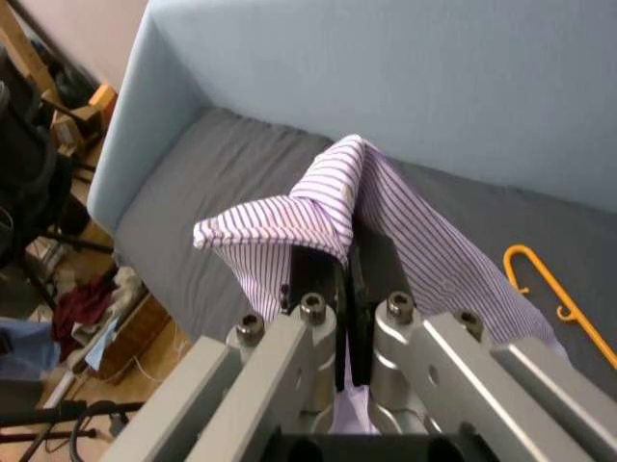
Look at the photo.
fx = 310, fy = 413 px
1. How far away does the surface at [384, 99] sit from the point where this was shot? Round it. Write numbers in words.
seventy-seven centimetres
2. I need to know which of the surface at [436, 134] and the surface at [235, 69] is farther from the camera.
the surface at [235, 69]
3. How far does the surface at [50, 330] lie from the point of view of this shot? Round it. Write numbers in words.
one hundred forty-seven centimetres
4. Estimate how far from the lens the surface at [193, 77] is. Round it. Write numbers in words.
one hundred thirty-five centimetres
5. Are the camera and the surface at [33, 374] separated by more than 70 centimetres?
yes
